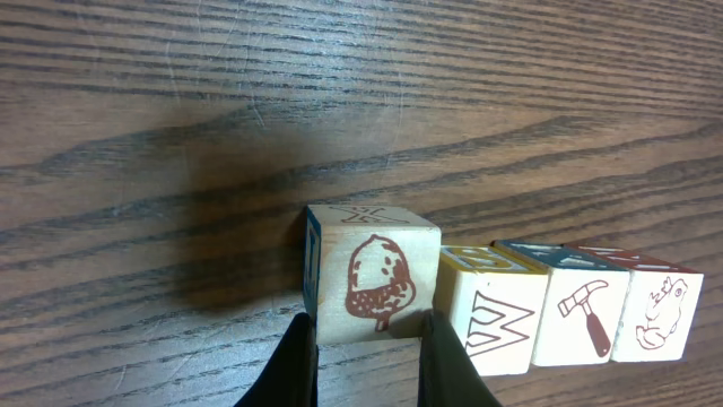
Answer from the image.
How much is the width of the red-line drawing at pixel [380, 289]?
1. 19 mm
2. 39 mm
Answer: 1. 19 mm
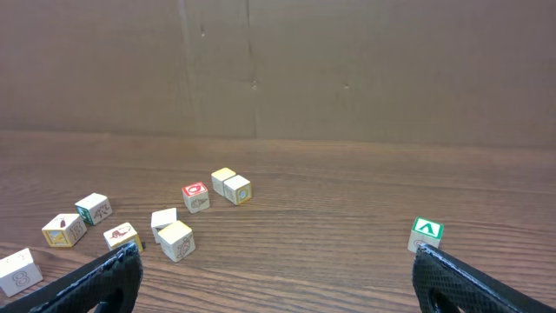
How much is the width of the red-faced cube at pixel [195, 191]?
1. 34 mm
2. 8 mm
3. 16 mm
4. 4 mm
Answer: 1. 34 mm
